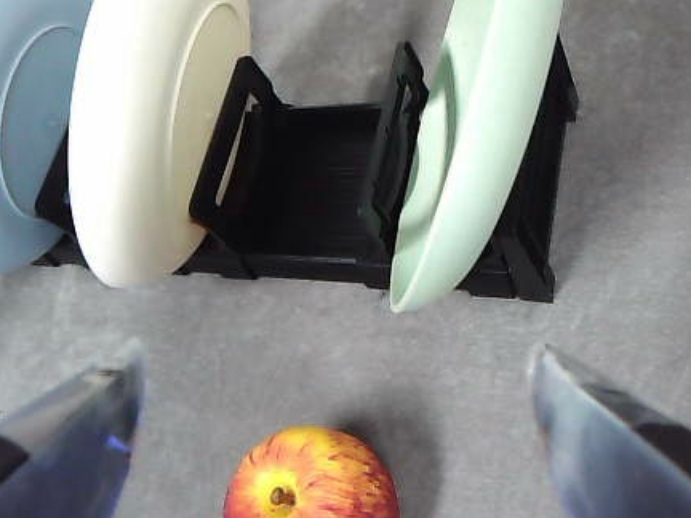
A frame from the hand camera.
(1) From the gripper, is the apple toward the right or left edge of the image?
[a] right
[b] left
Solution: [b]
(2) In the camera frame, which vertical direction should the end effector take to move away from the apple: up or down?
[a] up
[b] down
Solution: [a]
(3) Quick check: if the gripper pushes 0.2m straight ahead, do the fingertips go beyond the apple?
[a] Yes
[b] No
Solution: [a]
